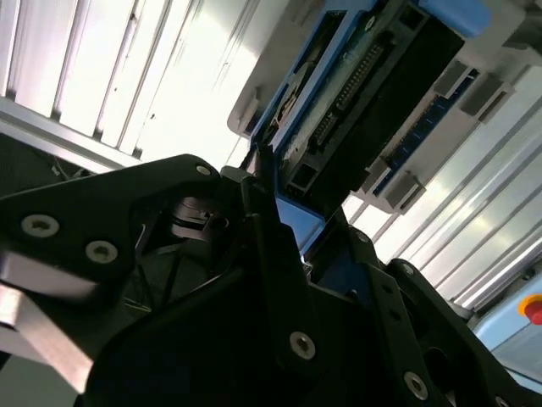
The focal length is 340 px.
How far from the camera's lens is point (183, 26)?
0.281 metres

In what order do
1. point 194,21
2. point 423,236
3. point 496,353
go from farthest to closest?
point 496,353 → point 423,236 → point 194,21

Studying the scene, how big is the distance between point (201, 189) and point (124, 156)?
268 millimetres

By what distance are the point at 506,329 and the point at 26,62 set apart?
0.610 m

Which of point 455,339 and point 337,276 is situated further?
point 337,276

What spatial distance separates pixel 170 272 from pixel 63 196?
1333 mm

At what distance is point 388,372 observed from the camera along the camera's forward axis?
0.068 m

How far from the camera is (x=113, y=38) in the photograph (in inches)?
11.14

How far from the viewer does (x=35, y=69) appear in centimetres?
29.3

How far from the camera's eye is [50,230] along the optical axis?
0.211 ft

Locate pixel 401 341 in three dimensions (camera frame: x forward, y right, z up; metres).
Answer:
(0.077, 0.031, -0.032)

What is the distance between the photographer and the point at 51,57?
0.289 metres

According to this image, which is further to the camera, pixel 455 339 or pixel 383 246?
pixel 383 246

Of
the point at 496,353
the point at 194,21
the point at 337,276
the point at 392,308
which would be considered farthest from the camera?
the point at 496,353

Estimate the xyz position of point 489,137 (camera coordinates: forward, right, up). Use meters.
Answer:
(0.337, 0.223, 0.065)

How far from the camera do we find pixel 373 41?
102 mm

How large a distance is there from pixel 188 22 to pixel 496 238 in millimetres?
411

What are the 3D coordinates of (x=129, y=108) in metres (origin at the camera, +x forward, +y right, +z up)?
(0.314, -0.131, 0.088)

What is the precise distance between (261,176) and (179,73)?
0.219 meters

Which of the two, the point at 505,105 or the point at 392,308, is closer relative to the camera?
the point at 392,308

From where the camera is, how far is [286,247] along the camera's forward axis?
8.9 cm

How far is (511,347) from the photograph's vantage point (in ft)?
1.492

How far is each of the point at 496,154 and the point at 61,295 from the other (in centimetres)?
40.1
